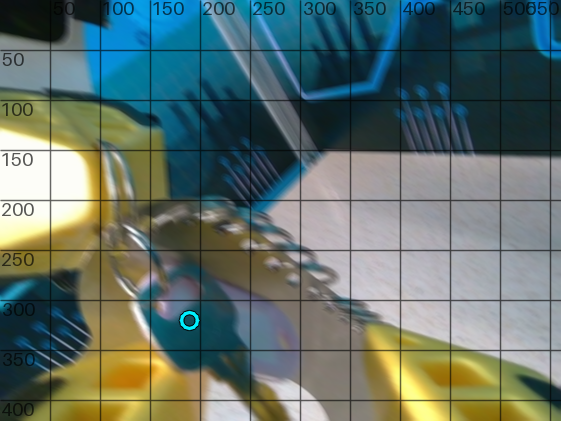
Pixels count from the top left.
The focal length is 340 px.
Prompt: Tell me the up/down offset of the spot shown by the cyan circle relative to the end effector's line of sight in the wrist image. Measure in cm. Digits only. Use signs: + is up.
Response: 2.0

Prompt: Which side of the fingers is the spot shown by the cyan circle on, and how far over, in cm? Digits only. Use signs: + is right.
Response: -2.1

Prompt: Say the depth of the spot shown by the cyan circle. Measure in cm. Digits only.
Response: 7.2

